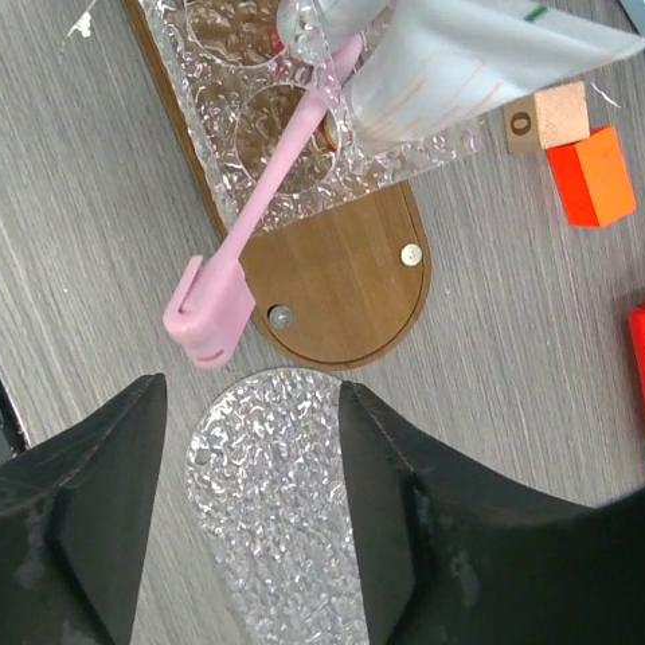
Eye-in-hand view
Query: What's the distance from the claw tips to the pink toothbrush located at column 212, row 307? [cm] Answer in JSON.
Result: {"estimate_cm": 2.6}
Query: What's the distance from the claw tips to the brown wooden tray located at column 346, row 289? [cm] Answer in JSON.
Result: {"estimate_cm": 16.5}
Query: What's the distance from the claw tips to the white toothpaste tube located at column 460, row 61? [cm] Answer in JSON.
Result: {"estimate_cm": 9.8}
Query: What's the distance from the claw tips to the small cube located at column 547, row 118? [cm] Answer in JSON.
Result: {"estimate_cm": 25.0}
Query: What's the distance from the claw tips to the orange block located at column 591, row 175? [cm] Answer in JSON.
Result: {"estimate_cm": 27.0}
